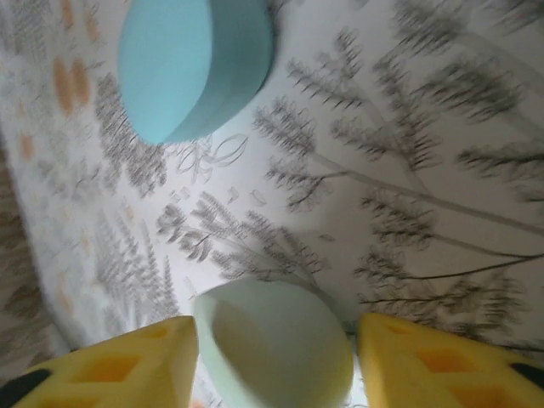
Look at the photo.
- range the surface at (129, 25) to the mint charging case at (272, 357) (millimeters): 104
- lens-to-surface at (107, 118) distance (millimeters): 192
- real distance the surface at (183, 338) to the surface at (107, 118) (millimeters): 157
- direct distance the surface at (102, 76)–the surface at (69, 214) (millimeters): 181
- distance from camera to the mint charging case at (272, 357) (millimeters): 84
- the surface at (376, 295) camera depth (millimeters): 89
